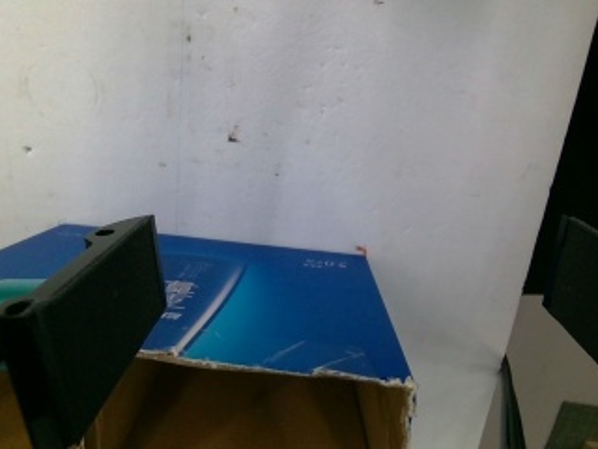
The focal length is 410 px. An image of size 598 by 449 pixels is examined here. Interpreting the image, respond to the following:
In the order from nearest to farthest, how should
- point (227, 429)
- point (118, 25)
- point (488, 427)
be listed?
point (227, 429) < point (118, 25) < point (488, 427)

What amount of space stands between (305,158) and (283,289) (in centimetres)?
11.1

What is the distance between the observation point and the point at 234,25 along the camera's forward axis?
11.42 inches

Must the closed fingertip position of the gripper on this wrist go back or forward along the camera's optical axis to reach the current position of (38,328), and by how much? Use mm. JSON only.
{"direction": "back", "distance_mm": 54}

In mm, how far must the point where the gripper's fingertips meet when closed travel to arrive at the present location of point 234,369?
93

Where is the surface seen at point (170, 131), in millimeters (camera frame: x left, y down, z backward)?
(96, -70, -310)

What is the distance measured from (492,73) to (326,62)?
0.12 m

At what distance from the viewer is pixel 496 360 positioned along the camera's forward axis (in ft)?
1.18

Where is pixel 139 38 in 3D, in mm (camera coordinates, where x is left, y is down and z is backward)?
(114, -133, -294)

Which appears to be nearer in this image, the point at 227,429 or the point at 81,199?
the point at 227,429

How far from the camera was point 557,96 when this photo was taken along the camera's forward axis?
29.9 cm

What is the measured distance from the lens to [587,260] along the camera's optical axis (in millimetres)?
84

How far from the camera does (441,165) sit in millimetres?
313

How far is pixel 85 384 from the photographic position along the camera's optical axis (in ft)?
0.22

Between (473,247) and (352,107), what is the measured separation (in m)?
0.15

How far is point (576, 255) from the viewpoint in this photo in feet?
0.29

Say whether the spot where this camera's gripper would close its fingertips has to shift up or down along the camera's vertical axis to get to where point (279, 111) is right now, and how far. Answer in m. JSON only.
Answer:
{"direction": "up", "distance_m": 0.092}

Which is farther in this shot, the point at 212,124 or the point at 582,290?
the point at 212,124

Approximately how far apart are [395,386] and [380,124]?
198 millimetres

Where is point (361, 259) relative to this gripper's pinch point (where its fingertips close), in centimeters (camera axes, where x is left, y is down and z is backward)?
(-3.5, 2.0, -20.9)

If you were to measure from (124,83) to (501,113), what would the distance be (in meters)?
0.28

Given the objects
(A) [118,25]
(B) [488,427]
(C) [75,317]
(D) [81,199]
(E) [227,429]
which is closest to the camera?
(C) [75,317]

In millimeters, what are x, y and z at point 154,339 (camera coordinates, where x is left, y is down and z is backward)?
(65, 52, -185)

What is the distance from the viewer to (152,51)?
0.970 ft

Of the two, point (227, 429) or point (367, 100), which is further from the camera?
point (367, 100)

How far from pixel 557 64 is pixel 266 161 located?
23.1cm

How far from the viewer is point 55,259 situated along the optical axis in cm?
26.0
